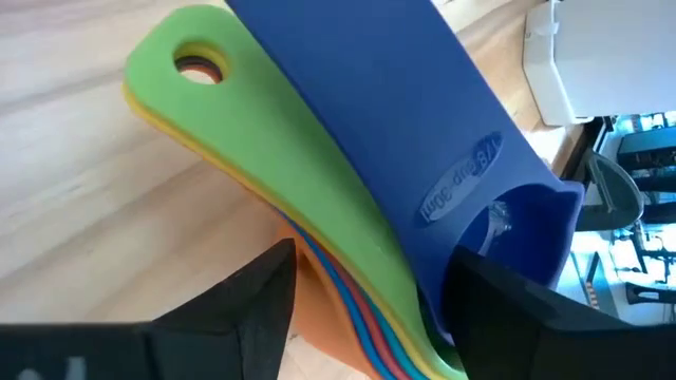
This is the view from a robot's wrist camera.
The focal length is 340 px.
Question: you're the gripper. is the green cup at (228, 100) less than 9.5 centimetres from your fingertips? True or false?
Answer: True.

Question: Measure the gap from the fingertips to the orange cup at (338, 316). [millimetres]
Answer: 23 millimetres.

